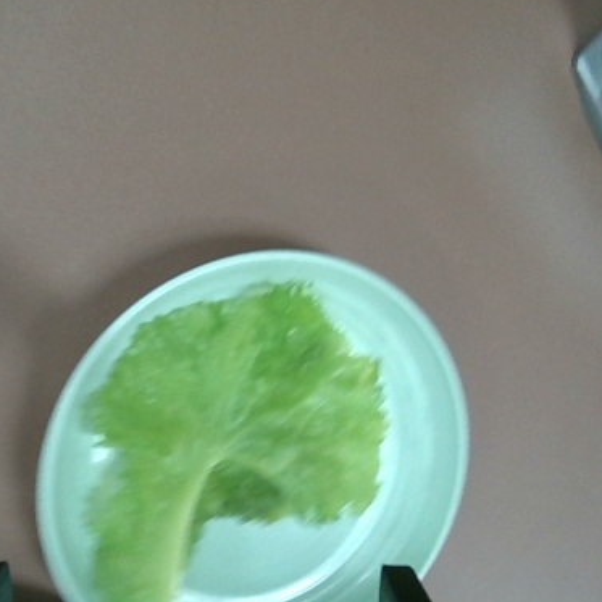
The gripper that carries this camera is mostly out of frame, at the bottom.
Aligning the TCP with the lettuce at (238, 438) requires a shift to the right.
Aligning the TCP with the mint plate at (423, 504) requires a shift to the right.
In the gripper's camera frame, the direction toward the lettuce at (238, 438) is up.
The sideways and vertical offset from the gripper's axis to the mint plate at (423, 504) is 0.10 m right and 0.02 m down.
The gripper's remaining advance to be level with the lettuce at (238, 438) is 0.11 m.
